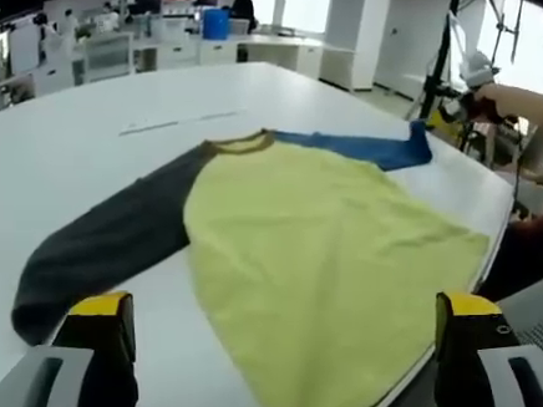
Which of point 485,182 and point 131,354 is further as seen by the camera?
point 485,182

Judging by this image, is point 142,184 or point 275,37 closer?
point 142,184

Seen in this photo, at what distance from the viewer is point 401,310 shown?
0.741 feet

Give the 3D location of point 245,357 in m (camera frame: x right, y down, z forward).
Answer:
(-0.022, 0.125, 0.187)

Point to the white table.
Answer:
[25, 158]

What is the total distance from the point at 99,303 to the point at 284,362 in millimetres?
154

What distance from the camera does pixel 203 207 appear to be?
31.6cm

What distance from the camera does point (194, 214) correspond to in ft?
0.998

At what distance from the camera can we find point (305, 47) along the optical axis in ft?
9.001

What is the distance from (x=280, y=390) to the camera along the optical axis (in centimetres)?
16.6

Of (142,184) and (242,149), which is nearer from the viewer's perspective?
(142,184)

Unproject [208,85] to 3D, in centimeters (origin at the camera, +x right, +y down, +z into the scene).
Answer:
(-20.0, -36.6, 75.3)

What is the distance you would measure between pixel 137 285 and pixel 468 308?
0.256 meters

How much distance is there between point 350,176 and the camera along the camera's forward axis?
0.405m

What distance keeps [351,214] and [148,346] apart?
0.912 ft

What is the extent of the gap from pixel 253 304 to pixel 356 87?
4.596 meters

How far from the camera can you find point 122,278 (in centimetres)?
22.4

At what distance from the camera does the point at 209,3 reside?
4066mm
